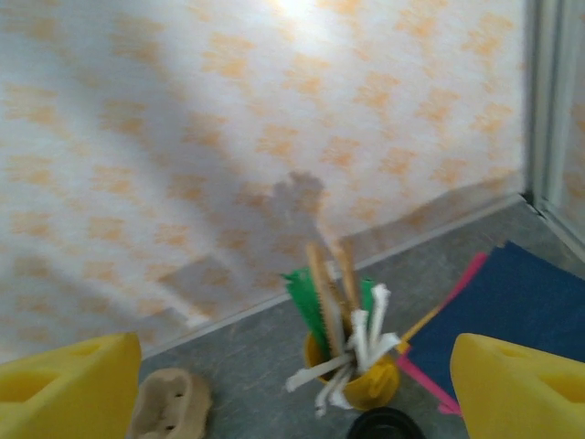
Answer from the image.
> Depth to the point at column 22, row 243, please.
Depth: 51.5 centimeters.
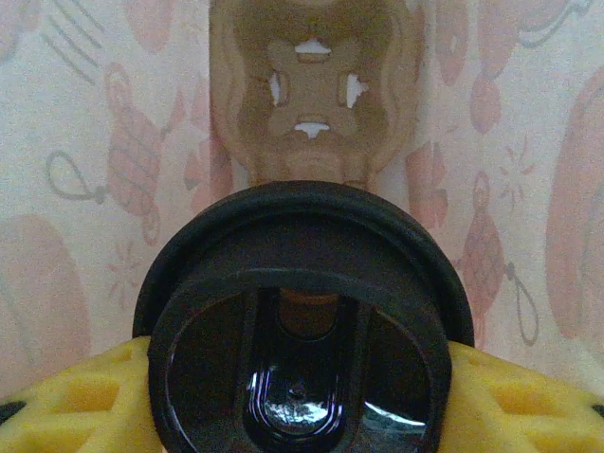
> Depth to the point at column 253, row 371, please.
Depth: 9.2 centimeters.
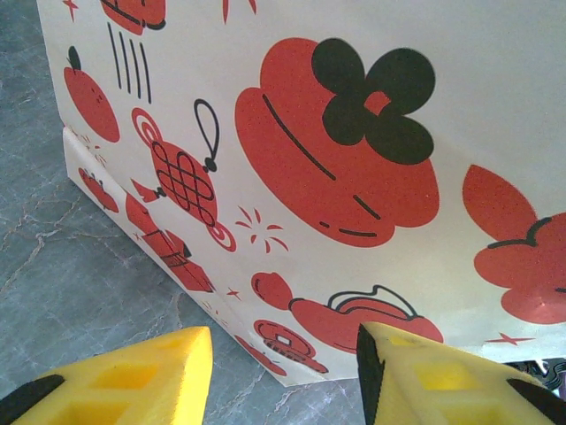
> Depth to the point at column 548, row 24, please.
Depth: 6.4 centimeters.
